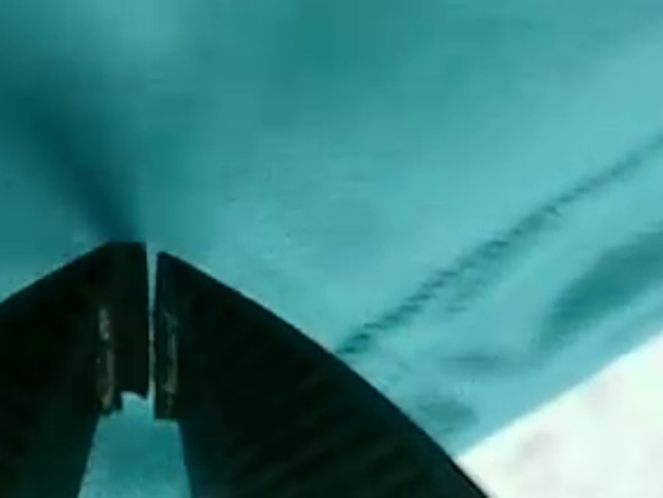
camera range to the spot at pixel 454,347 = 0.169 metres
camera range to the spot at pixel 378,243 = 0.157 metres
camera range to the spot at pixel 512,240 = 0.161 metres
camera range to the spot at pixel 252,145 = 0.147 metres
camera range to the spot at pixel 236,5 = 0.136 metres
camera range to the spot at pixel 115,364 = 0.123 metres
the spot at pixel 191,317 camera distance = 0.120 metres
